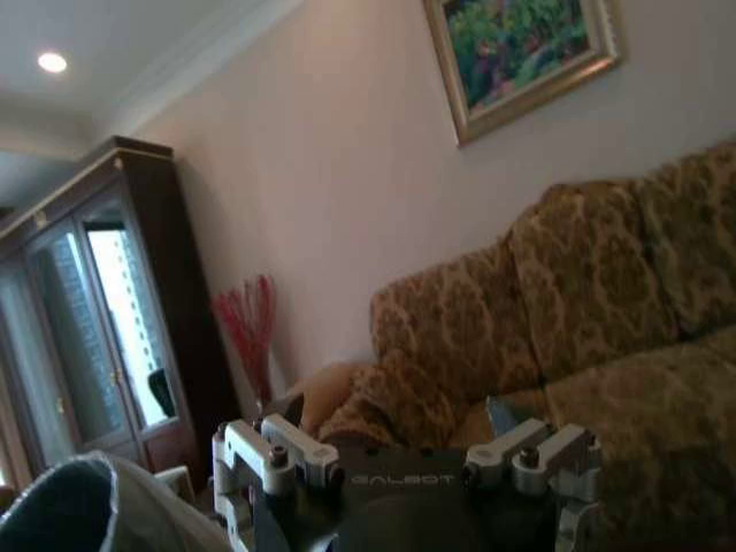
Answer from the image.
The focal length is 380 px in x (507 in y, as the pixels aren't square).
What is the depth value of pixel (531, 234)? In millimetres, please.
approximately 1724 mm
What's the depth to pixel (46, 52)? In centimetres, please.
approximately 215.4 cm
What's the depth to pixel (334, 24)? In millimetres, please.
approximately 2181 mm
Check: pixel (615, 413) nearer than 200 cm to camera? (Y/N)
Y
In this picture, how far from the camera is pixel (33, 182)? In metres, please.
approximately 2.750 m
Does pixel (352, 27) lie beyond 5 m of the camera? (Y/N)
N
